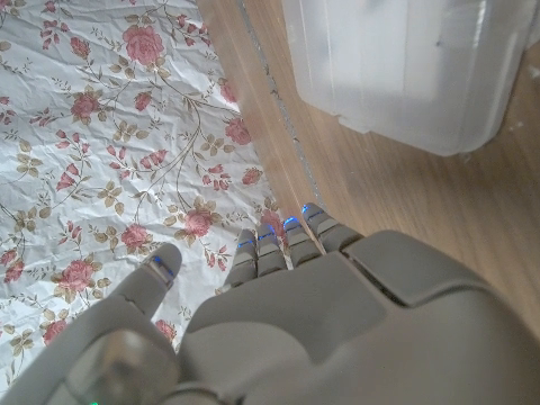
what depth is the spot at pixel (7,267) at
443 mm.
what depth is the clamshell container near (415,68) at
99 mm.
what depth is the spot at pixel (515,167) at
96 mm.
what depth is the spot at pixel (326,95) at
165 mm.
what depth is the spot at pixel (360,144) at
183 mm.
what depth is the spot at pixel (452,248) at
139 mm.
